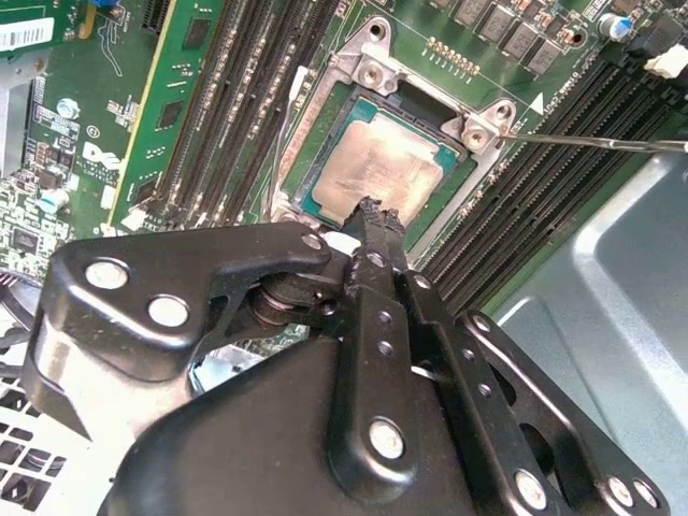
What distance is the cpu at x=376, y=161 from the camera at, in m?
0.167 meters
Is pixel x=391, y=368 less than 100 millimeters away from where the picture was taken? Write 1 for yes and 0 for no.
1
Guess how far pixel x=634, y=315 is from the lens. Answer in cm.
15.1 centimeters
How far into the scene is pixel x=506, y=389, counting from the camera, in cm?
10.5 centimeters
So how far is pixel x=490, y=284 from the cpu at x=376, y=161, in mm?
85 millimeters
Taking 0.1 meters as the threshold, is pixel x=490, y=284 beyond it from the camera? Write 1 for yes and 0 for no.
1
